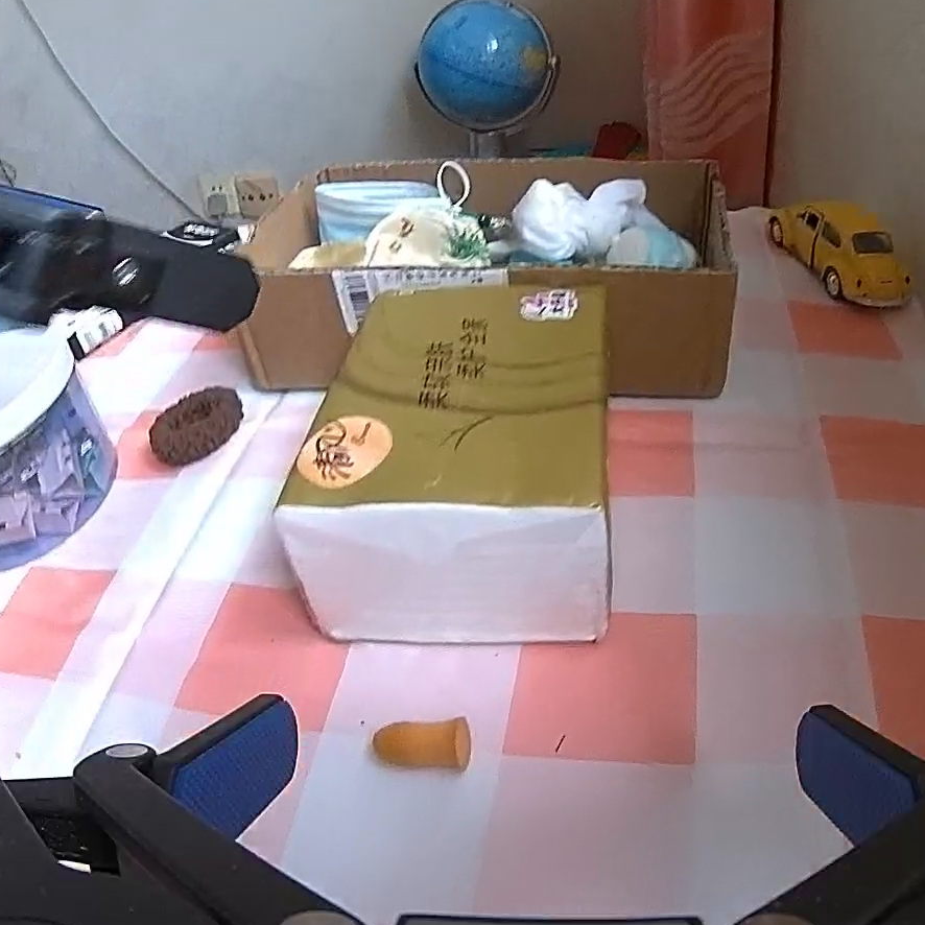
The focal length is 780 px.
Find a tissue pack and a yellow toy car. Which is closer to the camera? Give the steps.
Tissue pack: at (440, 505), depth ≈ 20.9 cm
Yellow toy car: at (839, 242), depth ≈ 39.7 cm
Comparison: 20.9 < 39.7
Closer to the camera: tissue pack
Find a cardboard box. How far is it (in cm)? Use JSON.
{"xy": [671, 322], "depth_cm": 31.1}
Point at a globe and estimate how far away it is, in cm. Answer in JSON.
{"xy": [485, 63], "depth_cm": 96.4}
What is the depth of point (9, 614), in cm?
26.5
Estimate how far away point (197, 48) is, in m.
1.11
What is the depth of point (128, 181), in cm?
128.8
